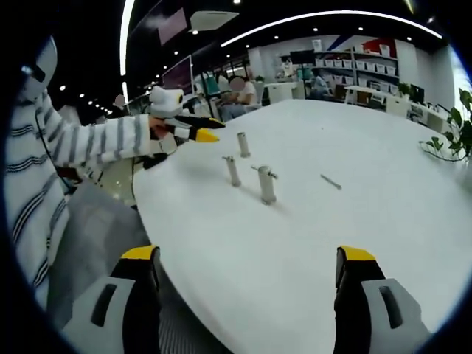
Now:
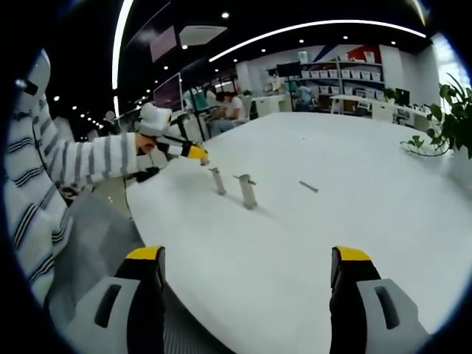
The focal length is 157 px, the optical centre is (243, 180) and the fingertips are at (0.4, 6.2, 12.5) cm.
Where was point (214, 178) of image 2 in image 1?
[229, 168]
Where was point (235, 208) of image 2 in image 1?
[250, 201]
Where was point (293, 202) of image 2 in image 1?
[313, 198]
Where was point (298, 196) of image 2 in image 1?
[318, 192]
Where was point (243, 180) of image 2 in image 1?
[263, 172]
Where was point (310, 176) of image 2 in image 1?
[329, 169]
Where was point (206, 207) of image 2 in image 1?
[217, 198]
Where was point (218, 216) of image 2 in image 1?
[230, 208]
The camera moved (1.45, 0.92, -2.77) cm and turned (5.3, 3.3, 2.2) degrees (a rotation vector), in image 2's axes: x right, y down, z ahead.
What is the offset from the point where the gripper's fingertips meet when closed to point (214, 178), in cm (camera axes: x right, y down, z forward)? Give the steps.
Match in image 1: (229, 168)
Lens distortion: small
Without the rotation = (229, 168) rotated by (-5.3, -3.3, -2.2) degrees = (220, 183)
Shift in x = 220 - 214 = 6 px, too small to triangulate
Depth by eye ≈ 32.5 cm
Right of the camera = (x - centre x) · depth / focal length = (214 - 243) · 32.5 / 157 = -6.0 cm
Down from the camera = (y - centre y) · depth / focal length = (178 - 180) · 32.5 / 157 = -0.4 cm
From the fingertips = (right, down, depth) - fingertips = (-6.0, -0.4, 32.5) - (0.4, 6.2, 12.5) = (-6.4, -6.6, 20.0) cm
If I closed now, would that point be between the fingertips? no
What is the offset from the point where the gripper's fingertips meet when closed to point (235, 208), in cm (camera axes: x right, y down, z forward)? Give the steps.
Match in image 1: (250, 201)
Lens distortion: small
Without the rotation = (250, 201) rotated by (-5.3, -3.3, -2.2) degrees = (242, 216)
Shift in y = 216 - 208 = 8 px, too small to triangulate
Depth by eye ≈ 29.7 cm
Right of the camera = (x - centre x) · depth / focal length = (235 - 243) · 29.7 / 157 = -1.5 cm
Down from the camera = (y - centre y) · depth / focal length = (208 - 180) · 29.7 / 157 = 5.3 cm
From the fingertips = (right, down, depth) - fingertips = (-1.5, 5.3, 29.7) - (0.4, 6.2, 12.5) = (-1.9, -0.9, 17.2) cm
If I closed now, would that point be between the fingertips? no
